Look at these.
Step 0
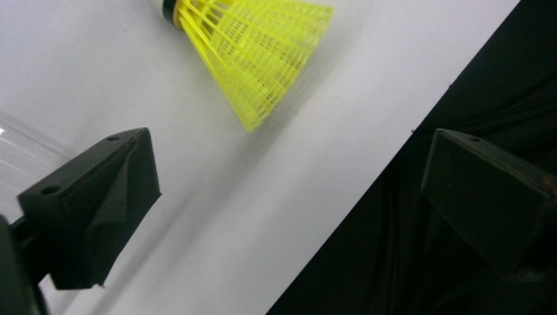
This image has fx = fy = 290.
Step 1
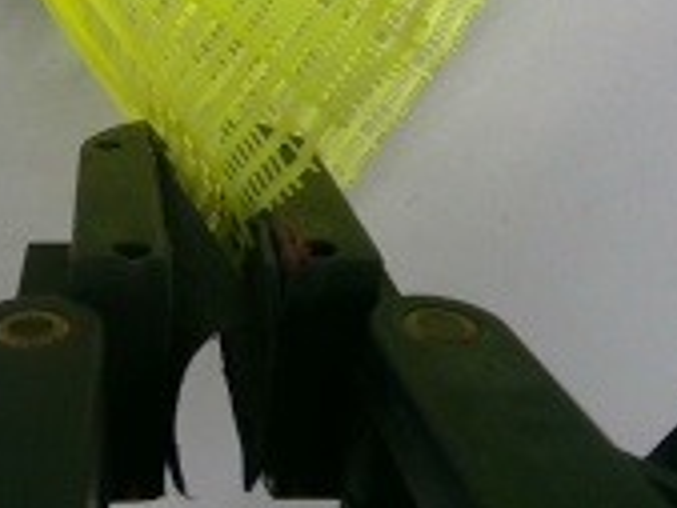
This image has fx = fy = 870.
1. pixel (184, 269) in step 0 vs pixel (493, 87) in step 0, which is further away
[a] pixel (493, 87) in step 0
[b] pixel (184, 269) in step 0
a
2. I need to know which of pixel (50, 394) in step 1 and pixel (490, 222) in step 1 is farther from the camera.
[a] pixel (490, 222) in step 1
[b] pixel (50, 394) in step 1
a
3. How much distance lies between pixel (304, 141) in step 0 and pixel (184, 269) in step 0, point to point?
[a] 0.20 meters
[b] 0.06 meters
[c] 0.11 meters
c
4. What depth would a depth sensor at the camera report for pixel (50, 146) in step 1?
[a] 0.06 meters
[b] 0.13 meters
b
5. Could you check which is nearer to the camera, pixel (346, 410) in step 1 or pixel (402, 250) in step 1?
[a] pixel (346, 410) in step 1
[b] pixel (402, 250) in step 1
a
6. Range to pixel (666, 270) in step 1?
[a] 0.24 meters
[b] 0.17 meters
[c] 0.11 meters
b
